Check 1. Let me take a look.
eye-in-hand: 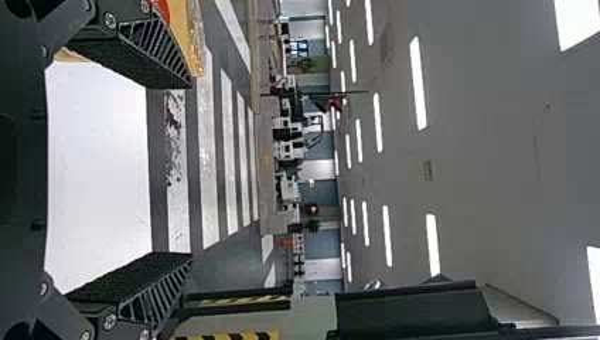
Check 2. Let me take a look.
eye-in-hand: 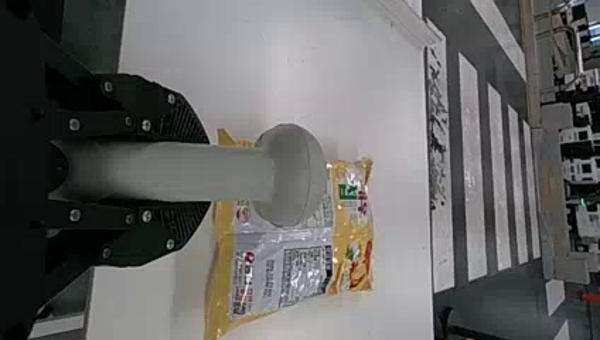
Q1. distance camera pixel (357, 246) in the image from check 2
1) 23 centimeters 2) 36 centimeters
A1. 2)

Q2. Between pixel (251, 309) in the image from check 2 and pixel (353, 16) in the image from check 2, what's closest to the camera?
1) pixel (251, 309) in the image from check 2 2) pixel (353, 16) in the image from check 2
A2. 1)

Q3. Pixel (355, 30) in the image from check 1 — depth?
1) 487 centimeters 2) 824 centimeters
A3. 2)

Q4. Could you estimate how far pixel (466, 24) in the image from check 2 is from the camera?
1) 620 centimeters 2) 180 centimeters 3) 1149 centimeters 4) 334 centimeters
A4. 4)

